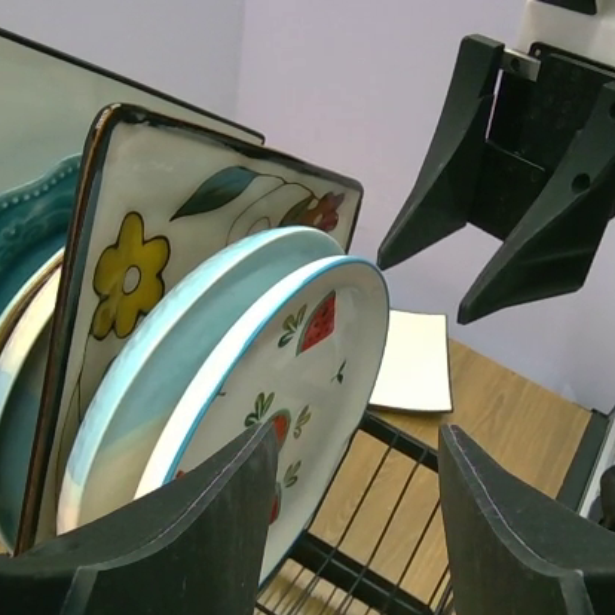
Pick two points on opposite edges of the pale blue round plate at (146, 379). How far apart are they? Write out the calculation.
Real size ≈ 13.7 cm
Edges: (59, 502), (292, 227)
Apparent size = √((292 − 59)² + (502 − 227)²) = 360 px
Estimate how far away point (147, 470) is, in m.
0.193
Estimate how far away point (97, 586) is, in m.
0.056
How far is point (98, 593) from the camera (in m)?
0.057
